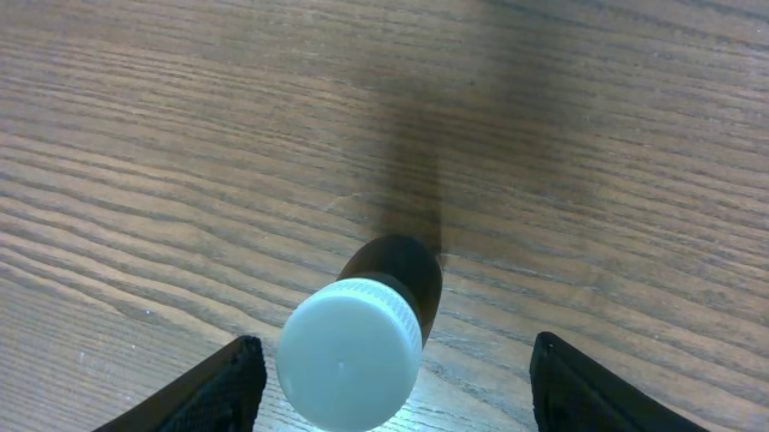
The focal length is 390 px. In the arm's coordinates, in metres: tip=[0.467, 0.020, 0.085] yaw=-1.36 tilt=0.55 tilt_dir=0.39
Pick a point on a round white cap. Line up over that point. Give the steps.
Round white cap: pixel (349, 361)
Spot straight below the gripper: (383, 355)
Gap right in the picture ~ -0.004 m
Gap up in the picture ~ 0.003 m
Picture right, in the arm's axes = (cos(yaw), sin(yaw)) = (cos(-1.36), sin(-1.36)) = (0.209, -0.978)
Picture up, in the arm's axes = (-sin(yaw), cos(yaw)) = (0.978, 0.209)
Move = gap right * picture right + gap up * picture up = -0.004 * (0.209, -0.978) + 0.003 * (0.978, 0.209) = (0.002, 0.005) m
Goal = tip + move = (0.467, 0.020) + (0.002, 0.005) = (0.469, 0.025) m
Distance to move = sqrt(0.002**2 + 0.005**2) = 0.005 m
Already lined up (within 0.02 m)? 0.005 < 0.02, so yes
